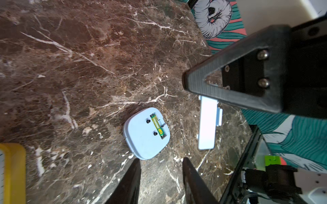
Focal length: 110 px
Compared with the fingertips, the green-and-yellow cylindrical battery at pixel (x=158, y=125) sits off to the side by 0.6 cm to the left.
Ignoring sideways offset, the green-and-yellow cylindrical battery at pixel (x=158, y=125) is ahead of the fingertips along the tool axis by 14.3 cm.
